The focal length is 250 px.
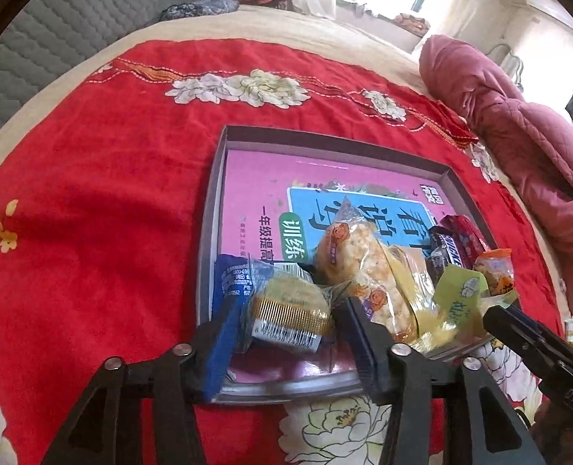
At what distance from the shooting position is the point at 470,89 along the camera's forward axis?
1.589 feet

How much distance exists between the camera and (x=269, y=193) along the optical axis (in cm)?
21.7

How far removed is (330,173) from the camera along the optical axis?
252mm

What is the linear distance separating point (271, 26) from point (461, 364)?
3.338ft

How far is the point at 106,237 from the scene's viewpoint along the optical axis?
0.151 metres

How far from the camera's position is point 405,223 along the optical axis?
0.236 m

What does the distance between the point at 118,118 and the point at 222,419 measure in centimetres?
32.1

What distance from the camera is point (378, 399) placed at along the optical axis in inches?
2.41

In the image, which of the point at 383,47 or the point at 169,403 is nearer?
the point at 169,403

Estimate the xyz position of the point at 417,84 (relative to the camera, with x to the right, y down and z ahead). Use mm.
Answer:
(455, -529, 671)

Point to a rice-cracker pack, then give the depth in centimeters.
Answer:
(360, 268), 13.5 centimeters

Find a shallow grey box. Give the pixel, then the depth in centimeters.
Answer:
(216, 212), 18.2 centimeters

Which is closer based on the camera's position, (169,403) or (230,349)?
(169,403)

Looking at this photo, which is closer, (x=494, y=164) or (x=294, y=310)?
(x=294, y=310)

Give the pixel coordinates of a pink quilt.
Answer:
(541,156)

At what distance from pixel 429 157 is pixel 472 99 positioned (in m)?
0.477

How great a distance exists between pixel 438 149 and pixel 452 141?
0.350 ft

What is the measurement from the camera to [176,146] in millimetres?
216

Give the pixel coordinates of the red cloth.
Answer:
[99,204]

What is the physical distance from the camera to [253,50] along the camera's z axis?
40.9 centimetres

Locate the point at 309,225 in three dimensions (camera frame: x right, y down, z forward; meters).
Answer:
(0.019, -0.006, 0.206)
